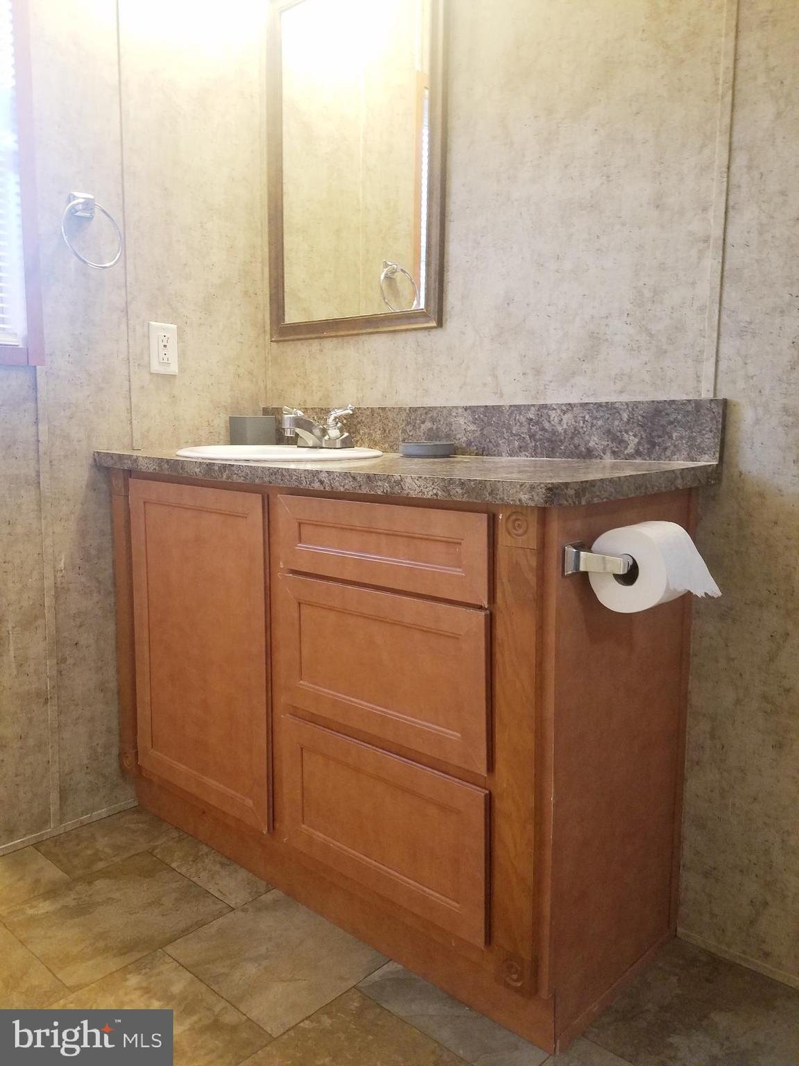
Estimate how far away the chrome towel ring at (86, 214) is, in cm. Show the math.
Edges: (91, 195), (91, 269)
Real span ≈ 15.1 cm
Span in the image = 269 - 195 = 74 px
Focal length ≈ 800 px
Depth = focal length × real span / span in the image = 800 × 15.1 / 74 = 163.2 cm
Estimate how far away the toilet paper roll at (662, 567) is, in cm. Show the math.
Edges: (587, 575), (712, 576)
Real span ≈ 16.2 cm
Span in the image = √((712 - 587)² + (576 - 575)²) = 125 px
Depth = focal length × real span / span in the image = 800 × 16.2 / 125 = 103.7 cm
